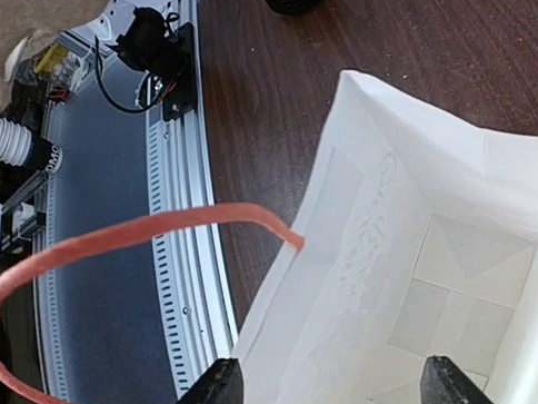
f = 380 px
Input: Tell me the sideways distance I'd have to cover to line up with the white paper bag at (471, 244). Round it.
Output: 6 inches to the right
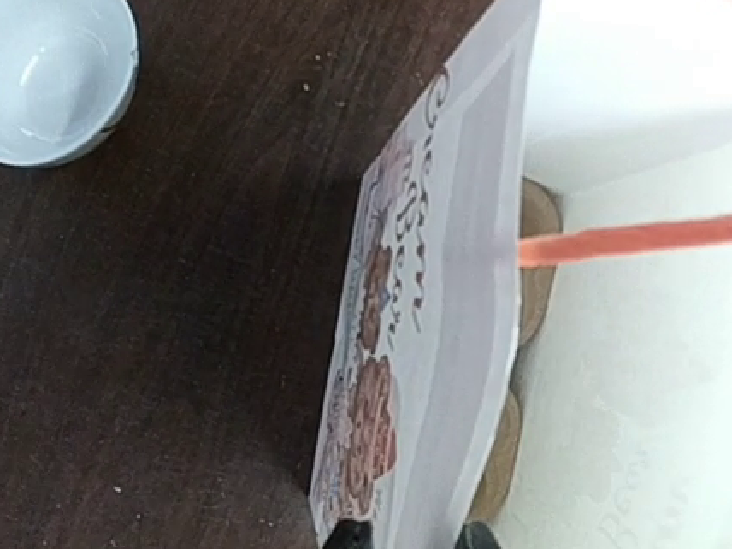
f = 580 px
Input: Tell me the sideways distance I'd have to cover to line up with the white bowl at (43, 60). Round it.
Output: 9 inches to the left
